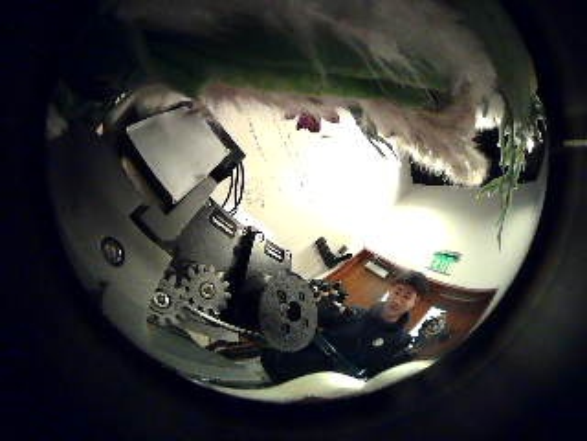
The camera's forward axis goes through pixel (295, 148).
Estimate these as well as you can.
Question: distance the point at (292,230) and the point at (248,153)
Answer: about 28.2 inches

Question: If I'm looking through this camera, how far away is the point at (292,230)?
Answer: about 41.3 inches

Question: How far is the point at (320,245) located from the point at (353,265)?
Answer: about 18.4 inches

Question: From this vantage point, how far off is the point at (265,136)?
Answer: about 42.1 inches

